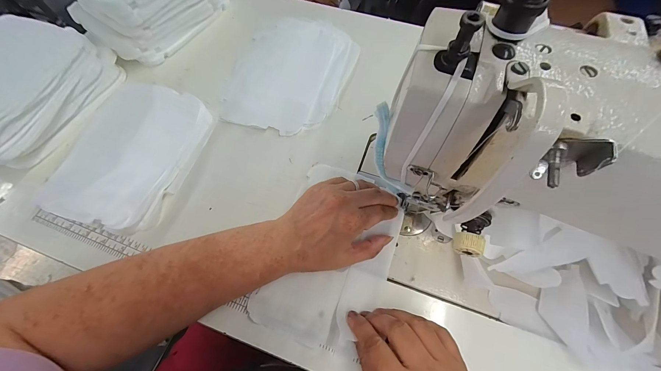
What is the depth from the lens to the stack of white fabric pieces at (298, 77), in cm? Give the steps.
Edges: (315, 21), (264, 128)
Real size parallel to the image plane ~ 17.9 cm
Size in the image = sqrt((315 - 264)**2 + (128 - 21)**2) = 119 px
Focal length ~ 280 px
Depth = focal length * real size / size in the image = 280 * 17.9 / 119 = 42.1 cm
